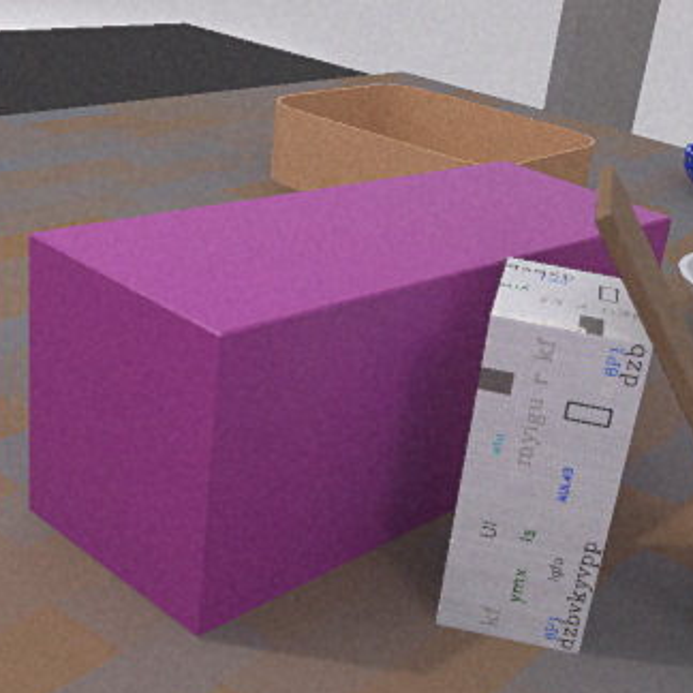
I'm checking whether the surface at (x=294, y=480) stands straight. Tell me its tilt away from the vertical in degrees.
0°.
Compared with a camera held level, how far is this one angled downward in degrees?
23°.
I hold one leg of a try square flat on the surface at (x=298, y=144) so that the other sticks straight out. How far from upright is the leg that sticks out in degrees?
90°.
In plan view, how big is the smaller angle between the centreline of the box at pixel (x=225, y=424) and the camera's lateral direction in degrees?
46°.
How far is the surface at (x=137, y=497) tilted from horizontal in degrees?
90°.
